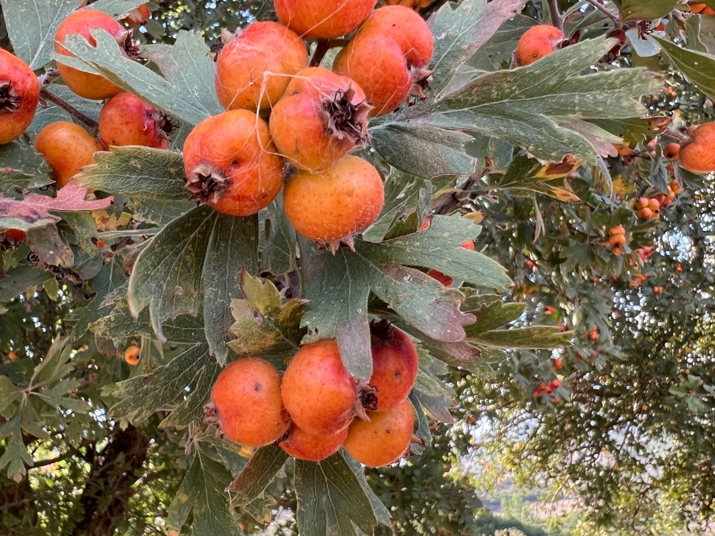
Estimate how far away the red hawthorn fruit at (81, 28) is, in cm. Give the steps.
Endpoints: (90, 9), (90, 99)
Physical size ≈ 2.2 cm
Size in pixels = 99 − 9 = 90 px
Focal length ≈ 740 px
Depth = focal length × physical size / size in pixels = 740 × 2.2 / 90 = 18.1 cm
